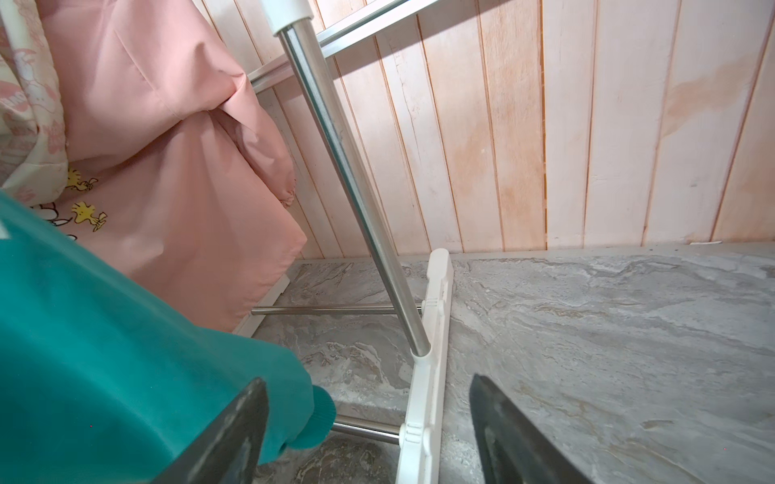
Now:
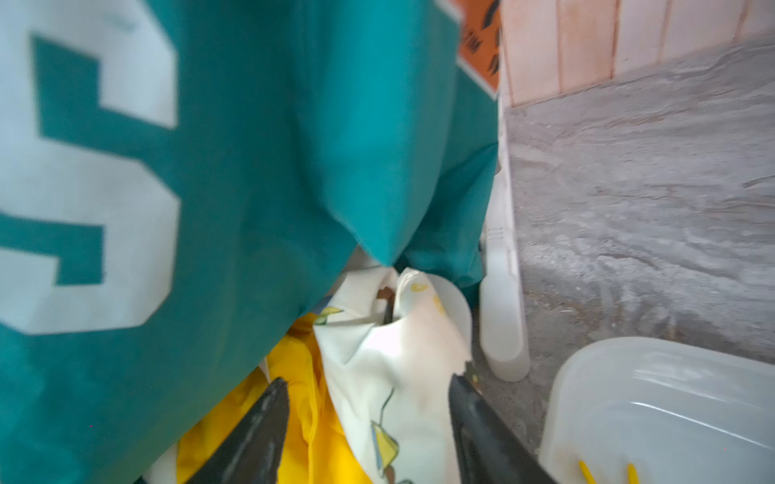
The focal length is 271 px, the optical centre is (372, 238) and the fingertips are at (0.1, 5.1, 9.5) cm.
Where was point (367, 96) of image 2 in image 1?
out of view
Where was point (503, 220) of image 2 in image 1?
[425, 414]
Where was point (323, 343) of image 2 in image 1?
out of view
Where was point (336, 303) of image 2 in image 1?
out of view
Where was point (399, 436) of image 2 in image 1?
out of view
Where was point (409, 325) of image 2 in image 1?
out of view
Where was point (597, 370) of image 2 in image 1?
out of view
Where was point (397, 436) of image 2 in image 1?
out of view
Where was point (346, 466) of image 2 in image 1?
out of view
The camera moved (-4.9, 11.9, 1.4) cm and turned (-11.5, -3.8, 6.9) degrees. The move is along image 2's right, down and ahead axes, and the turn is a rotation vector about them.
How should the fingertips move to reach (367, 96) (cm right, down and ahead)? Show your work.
Same point in image 1: out of view, so can't triangulate
Depth ≈ 8.2 cm
Right of the camera ≈ -0.1 cm
Down from the camera ≈ -4.0 cm
Offset = (right, down, depth) − fingertips = (-0.1, -4.0, 8.2) − (0.1, 5.1, 9.5) = (-0.2, -9.1, -1.3) cm
Between the fingers? no
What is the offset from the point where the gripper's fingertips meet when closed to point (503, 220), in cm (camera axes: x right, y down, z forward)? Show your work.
Same point in image 1: (425, 414)
Lens distortion: small, but non-square pixels can throw off triangulation
Depth ≈ 28.1 cm
Right of the camera ≈ 13.7 cm
Down from the camera ≈ -1.7 cm
Offset = (right, down, depth) − fingertips = (13.7, -1.7, 28.1) − (0.1, 5.1, 9.5) = (13.6, -6.8, 18.6) cm
Between the fingers? no
